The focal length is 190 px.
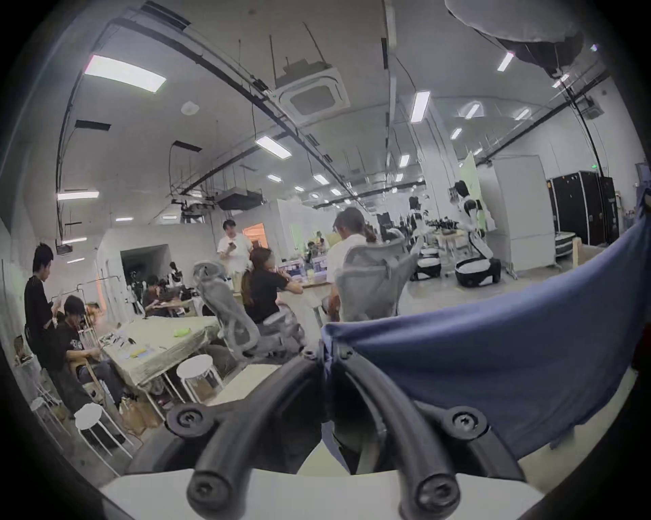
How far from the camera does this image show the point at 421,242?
3.252m

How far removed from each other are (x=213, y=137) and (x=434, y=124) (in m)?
6.666

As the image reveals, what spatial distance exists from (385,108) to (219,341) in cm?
708.8

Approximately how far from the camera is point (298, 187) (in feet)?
26.793

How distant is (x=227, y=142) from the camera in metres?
4.890

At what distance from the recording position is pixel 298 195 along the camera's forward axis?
8025 millimetres

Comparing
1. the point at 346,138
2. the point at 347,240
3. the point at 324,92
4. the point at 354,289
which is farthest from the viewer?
the point at 346,138

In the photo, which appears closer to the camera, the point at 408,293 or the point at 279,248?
the point at 408,293

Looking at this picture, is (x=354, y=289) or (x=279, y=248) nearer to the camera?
(x=354, y=289)

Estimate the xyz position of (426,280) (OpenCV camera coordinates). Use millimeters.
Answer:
(1789, 361, 3133)

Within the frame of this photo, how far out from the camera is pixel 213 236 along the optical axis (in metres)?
6.855

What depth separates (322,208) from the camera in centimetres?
852.0

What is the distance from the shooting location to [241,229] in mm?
7396

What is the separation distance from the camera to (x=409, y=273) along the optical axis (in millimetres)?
988

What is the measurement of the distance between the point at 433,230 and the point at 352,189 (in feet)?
18.460

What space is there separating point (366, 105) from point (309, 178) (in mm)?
3974

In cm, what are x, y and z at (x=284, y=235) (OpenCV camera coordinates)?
(-146.5, -90.9, 674.2)

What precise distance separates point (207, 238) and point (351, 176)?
6.510 metres

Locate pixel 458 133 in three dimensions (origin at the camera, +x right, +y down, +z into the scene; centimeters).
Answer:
(500.5, -480.1, 509.5)

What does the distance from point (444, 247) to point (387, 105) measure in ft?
15.597

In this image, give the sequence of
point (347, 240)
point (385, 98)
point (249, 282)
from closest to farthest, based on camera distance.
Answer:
point (347, 240), point (249, 282), point (385, 98)

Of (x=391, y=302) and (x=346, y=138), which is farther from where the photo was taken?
(x=346, y=138)

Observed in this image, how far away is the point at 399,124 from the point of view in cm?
510.1
